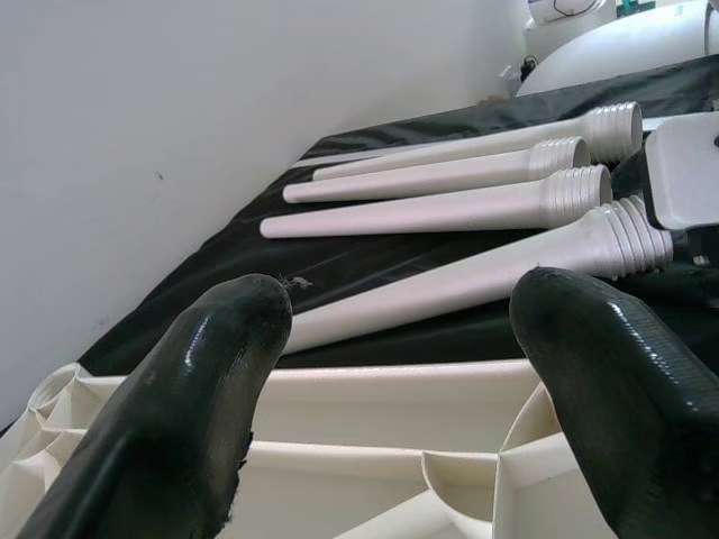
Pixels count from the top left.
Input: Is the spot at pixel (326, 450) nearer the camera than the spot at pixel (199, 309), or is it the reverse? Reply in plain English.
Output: Between the spot at pixel (199, 309) and the spot at pixel (326, 450), the nearer to the camera turns out to be the spot at pixel (199, 309).
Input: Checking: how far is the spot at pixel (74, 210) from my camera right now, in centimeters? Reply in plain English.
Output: The depth of the spot at pixel (74, 210) is 52.6 cm.
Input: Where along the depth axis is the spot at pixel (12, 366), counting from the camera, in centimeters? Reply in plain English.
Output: The z-distance from the camera to the spot at pixel (12, 366) is 48.1 cm.
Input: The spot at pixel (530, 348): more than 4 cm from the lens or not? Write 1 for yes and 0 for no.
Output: 1
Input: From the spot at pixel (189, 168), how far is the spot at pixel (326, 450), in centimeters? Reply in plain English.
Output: Going straight from the spot at pixel (189, 168) to the spot at pixel (326, 450) covers 50.7 cm.
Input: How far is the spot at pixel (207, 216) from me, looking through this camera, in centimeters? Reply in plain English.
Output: From where the picture was taken, the spot at pixel (207, 216) is about 65.5 cm away.
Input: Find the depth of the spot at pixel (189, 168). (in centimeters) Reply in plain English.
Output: The spot at pixel (189, 168) is at a depth of 63.1 cm.
